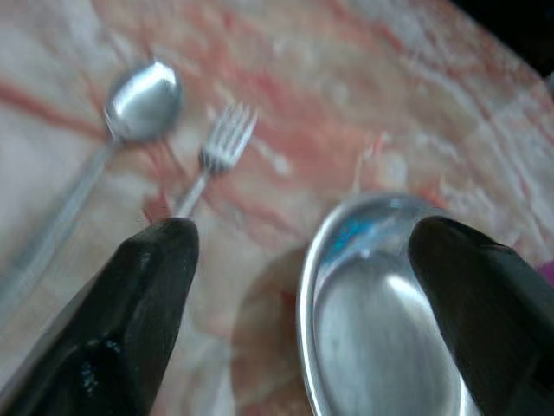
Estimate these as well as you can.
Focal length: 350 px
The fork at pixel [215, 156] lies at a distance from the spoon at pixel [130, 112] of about 5 centimeters.
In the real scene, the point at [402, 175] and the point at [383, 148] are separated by 3 centimeters, point to point.
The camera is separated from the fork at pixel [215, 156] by 22 centimeters.
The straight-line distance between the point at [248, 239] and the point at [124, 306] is 14 centimeters.
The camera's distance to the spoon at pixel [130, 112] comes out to 19 centimeters.
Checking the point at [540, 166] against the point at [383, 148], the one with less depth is the point at [383, 148].
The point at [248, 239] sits 20 centimeters from the camera.
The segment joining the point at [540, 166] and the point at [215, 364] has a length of 51 centimeters.
